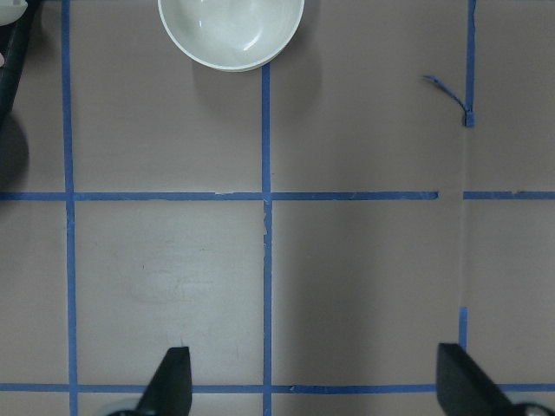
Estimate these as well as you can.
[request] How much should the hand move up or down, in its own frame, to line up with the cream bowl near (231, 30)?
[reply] The gripper should go 9 in up.
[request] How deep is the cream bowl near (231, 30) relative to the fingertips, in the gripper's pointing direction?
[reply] 13 in forward.
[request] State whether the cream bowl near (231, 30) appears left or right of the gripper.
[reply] Should be left.
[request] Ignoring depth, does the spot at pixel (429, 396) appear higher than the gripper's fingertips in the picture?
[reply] No.
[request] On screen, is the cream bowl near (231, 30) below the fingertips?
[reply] No.
